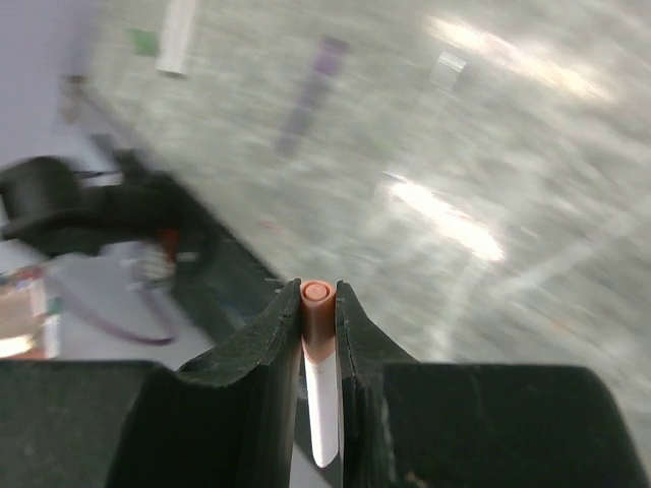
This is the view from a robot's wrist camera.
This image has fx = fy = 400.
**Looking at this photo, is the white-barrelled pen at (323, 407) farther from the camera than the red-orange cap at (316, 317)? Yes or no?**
Yes.

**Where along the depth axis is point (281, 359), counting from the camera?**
Roughly 8.4 cm.

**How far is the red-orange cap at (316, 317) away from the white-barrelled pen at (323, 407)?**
Roughly 5.5 cm.

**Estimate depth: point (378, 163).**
Roughly 28.0 cm.

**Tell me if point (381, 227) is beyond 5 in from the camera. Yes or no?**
Yes.

